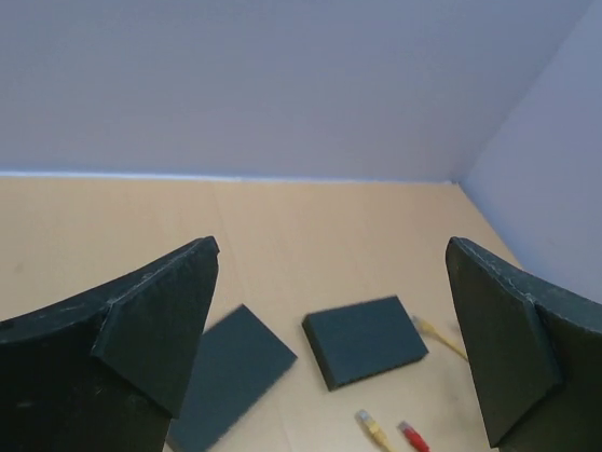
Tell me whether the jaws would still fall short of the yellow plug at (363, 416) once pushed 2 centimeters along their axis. yes
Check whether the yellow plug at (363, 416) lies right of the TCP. yes
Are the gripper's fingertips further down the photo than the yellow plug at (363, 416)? no
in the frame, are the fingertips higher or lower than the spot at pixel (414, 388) higher
